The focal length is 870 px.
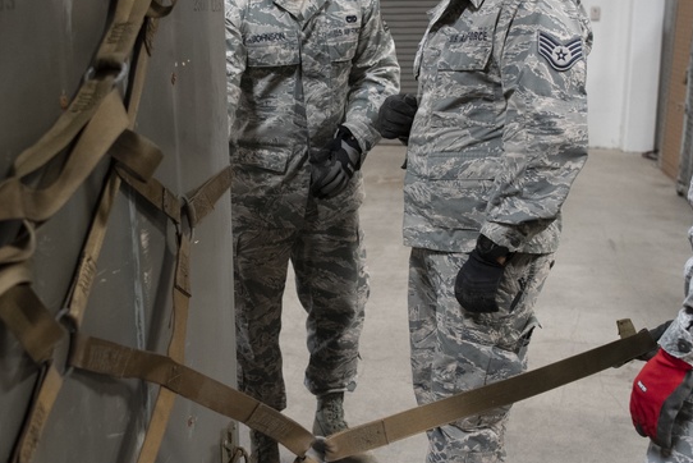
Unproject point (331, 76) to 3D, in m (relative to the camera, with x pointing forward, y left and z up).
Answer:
(2.76, 0.05, 0.49)

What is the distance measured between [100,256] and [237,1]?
169 centimetres

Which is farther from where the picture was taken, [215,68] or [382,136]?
[382,136]

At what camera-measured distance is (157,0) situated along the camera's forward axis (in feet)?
4.08

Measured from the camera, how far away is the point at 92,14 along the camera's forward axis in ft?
3.75

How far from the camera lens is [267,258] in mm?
2794

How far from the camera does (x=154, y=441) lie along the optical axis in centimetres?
124

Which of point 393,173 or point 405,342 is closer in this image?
point 405,342

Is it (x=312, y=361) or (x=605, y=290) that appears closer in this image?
(x=312, y=361)

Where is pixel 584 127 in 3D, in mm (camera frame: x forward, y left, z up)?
(2135, -564, 247)

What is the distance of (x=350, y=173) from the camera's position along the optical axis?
9.01 ft

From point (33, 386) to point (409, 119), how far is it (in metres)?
1.71

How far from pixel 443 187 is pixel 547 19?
0.48 meters

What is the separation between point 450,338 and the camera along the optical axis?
224 cm

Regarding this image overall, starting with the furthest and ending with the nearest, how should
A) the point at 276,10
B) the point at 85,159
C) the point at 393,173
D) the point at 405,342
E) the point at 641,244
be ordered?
the point at 393,173, the point at 641,244, the point at 405,342, the point at 276,10, the point at 85,159

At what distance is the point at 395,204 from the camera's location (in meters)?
6.75

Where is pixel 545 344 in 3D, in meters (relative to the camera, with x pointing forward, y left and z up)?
(4.12, -0.92, -0.53)

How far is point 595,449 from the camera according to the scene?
319cm

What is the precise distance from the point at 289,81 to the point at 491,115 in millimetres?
785

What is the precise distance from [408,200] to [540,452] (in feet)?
4.22

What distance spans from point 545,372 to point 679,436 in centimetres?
26

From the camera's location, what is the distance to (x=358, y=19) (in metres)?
2.81

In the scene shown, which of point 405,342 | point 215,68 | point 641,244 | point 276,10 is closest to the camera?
point 215,68
